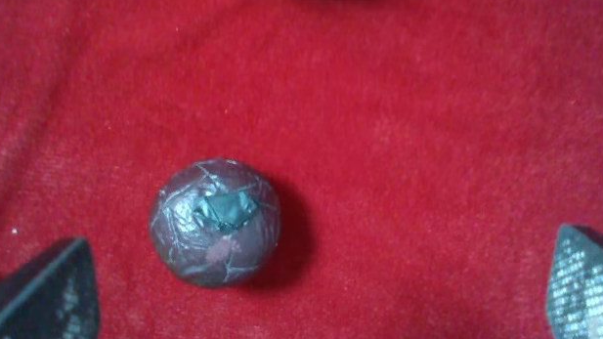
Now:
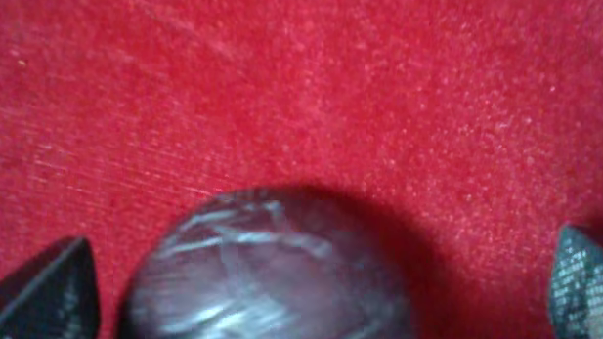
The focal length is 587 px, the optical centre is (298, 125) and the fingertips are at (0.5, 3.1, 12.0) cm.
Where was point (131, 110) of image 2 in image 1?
[159, 146]
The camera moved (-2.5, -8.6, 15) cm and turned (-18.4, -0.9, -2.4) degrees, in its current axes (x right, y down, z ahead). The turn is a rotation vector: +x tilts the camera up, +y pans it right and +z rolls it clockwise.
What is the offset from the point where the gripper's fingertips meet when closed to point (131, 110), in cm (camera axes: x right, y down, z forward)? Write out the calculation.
In image 1: (159, 146)
Lens distortion: small
Corrected for the turn = (159, 146) rotated by (18.4, 0.9, 2.4) degrees = (166, -53)
Parallax in y = -53 − 110 = -163 px
Pixels from centre = -53 − 125 = -178 px
Depth = (focal length × move down − pixels from centre × move ahead) / parallax = (587 × (-8.6) − (-178) × 15) / (-163) = (-5048.2 − (-2670)) / (-163) = -2378.2 / (-163) = 14.6 cm
Right of the camera = (x − centre x) × depth / focal length = (131 − 298) × 14.6 / 587 = -4.2 cm
Down from the camera = (y − centre y) × depth / focal length = (110 − 125) × 14.6 / 587 = -0.4 cm
Offset = (right, down, depth) − fingertips = (-4.2, -0.4, 14.6) − (0.5, 3.1, 12.0) = (-4.7, -3.5, 2.6) cm
Between the fingers? no
